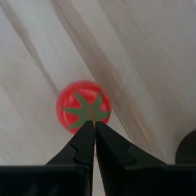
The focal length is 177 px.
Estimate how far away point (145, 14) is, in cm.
19.7
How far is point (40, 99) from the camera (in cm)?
20.2
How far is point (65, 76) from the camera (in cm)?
20.1
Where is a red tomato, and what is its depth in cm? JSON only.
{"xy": [84, 106], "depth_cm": 16.1}
